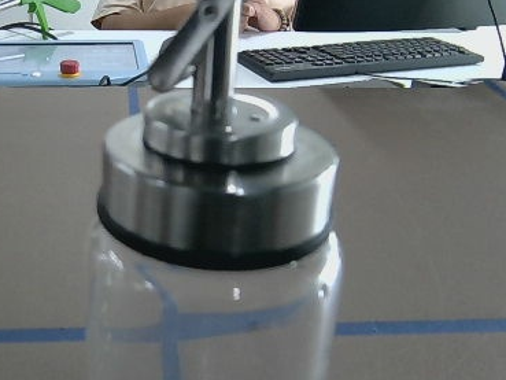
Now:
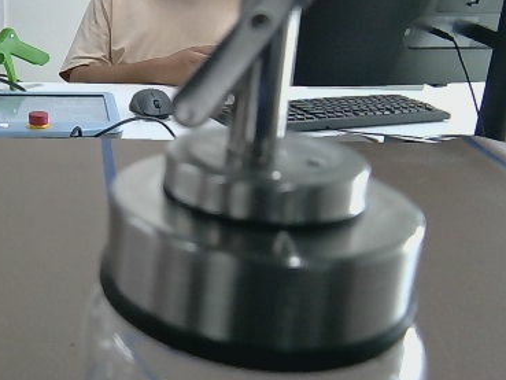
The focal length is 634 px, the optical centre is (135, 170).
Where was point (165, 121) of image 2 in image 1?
hidden
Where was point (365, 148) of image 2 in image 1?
[386, 94]
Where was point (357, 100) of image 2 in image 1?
[388, 44]
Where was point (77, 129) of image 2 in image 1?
[106, 78]
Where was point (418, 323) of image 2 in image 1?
[416, 258]
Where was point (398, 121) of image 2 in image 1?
[429, 65]
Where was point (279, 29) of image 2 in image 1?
[225, 16]
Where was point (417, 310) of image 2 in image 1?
[417, 247]
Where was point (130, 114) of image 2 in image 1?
hidden
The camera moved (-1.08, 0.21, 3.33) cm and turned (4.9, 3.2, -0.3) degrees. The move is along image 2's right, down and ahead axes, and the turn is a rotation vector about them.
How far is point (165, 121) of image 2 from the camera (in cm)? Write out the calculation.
Match in image 1: hidden, so can't triangulate
Estimated depth ~ 109.8 cm
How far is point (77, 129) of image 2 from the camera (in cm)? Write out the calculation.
Match in image 1: (106, 78)
Lens distortion: small
With the camera's turn undone = (106, 78) rotated by (-4.9, -3.2, 0.3) degrees = (71, 132)
Shift in x = 71 - 77 = -6 px, too small to triangulate
Estimated depth ~ 87.4 cm
